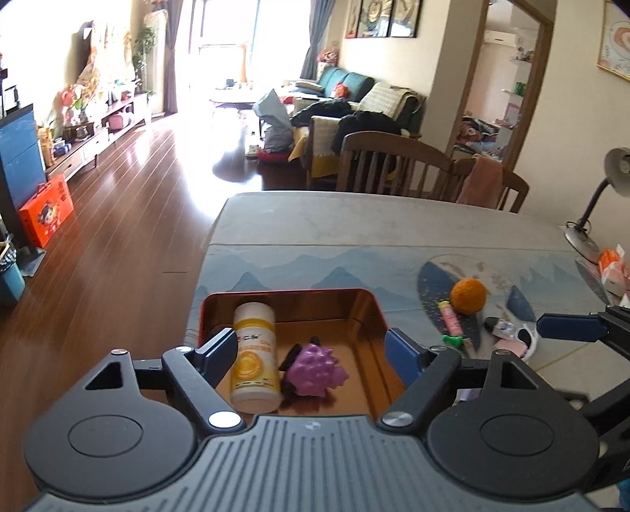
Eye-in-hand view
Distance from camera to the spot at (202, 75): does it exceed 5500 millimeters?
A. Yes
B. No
B
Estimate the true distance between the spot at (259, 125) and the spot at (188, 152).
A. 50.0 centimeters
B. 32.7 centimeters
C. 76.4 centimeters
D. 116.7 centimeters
C
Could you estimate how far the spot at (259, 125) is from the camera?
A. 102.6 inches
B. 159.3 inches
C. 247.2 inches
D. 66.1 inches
A
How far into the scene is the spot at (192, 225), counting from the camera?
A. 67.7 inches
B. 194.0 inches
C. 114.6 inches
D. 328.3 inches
A
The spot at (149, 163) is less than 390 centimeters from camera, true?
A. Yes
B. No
A
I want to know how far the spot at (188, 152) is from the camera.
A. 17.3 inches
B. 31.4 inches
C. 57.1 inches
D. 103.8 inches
D
